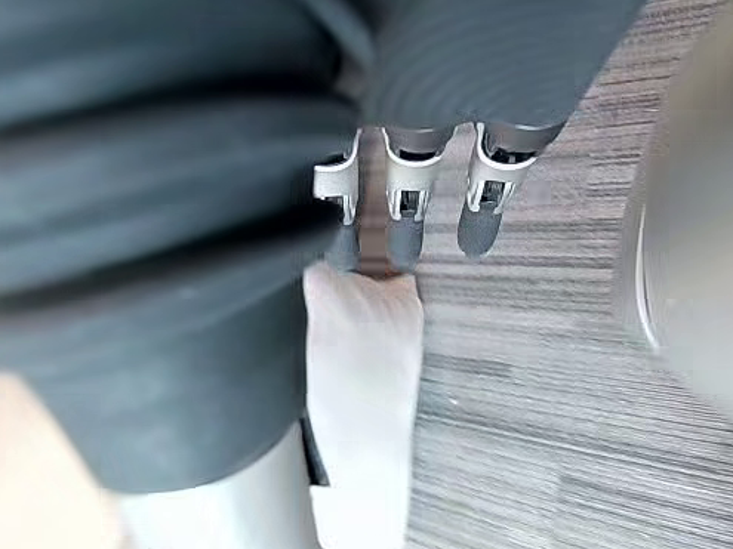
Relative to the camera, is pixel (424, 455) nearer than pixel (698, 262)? no
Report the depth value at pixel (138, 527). 65 millimetres
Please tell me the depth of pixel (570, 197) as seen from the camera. 584 millimetres
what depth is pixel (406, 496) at 630 millimetres
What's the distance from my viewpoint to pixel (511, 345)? 592 millimetres
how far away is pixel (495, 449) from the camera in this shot 579 millimetres
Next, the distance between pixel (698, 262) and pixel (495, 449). 523 millimetres
